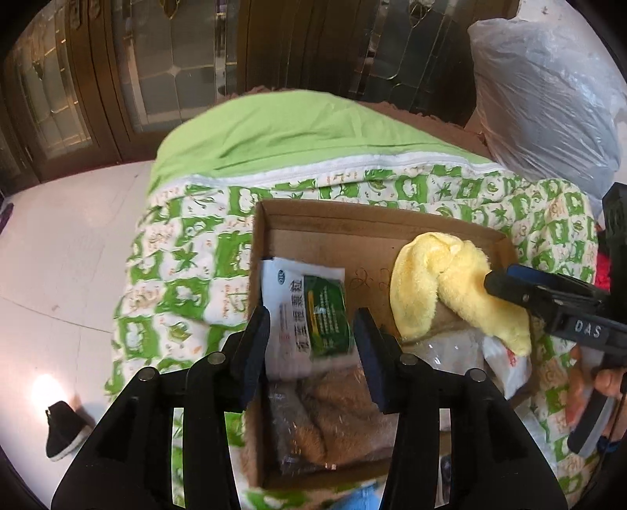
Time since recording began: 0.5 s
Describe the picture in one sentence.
Black gripper jaws reach over an open cardboard box of packaged items and a yellow plush cloth, set on patterned fabric, while a hand holds another black device at the right.
Is the plain green sheet at x=282, y=130 less than 200 mm out from the lens?
No.
What's the camera depth reading for the shallow cardboard box at x=376, y=227?
Around 210 mm.
Along the viewing direction, how far away is the white-and-green sachet at x=309, y=314?
Around 161 mm.
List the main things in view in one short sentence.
There is a cardboard box, a white and green packet, a yellow plush cloth, clear plastic bags, patterned fabric, a dark shoe, a large stuffed plastic bag, cabinet doors and black grippers.
I want the one farther from the camera, the surface at x=161, y=246 or the surface at x=149, y=304.
The surface at x=161, y=246.
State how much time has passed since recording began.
0.5 s
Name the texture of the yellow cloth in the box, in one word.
Fluffy
